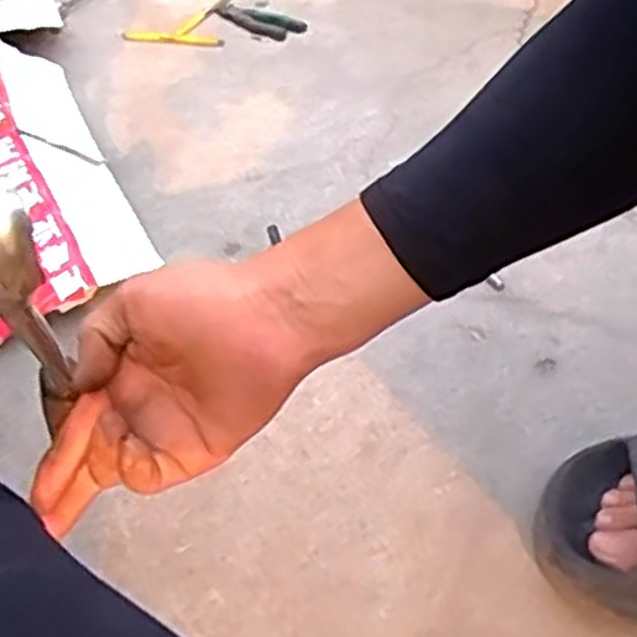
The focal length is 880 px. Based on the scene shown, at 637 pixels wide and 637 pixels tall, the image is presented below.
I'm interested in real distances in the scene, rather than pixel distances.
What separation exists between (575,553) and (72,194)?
0.544 metres

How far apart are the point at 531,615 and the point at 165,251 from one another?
0.490m

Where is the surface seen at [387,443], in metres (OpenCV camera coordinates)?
(0.052, 0.089, 0.665)

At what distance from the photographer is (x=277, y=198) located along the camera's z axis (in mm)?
935

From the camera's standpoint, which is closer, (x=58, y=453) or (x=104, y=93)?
(x=58, y=453)

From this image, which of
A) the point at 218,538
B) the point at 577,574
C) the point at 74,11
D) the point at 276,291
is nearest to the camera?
the point at 276,291

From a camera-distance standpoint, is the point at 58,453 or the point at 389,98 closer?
the point at 58,453

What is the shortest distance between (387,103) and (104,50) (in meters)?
0.490

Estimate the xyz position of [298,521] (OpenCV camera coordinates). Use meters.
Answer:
(-0.013, 0.135, 0.630)

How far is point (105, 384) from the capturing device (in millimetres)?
439

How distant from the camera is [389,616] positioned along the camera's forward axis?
56.4 cm

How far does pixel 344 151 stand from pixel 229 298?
0.639 meters

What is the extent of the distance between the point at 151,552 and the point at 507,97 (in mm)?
399

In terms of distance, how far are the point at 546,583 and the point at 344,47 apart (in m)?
0.893

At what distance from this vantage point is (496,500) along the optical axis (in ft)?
2.010

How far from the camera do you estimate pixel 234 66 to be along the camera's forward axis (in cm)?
124.3

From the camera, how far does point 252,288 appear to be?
0.400m

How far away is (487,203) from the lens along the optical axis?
39.3cm

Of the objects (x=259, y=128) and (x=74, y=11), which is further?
(x=74, y=11)

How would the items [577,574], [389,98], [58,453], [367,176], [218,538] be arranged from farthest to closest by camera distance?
[389,98]
[367,176]
[218,538]
[577,574]
[58,453]

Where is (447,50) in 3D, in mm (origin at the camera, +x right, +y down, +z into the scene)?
(184, -382, 1204)

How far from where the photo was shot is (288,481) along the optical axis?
65.3cm

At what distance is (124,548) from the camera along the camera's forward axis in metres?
0.636
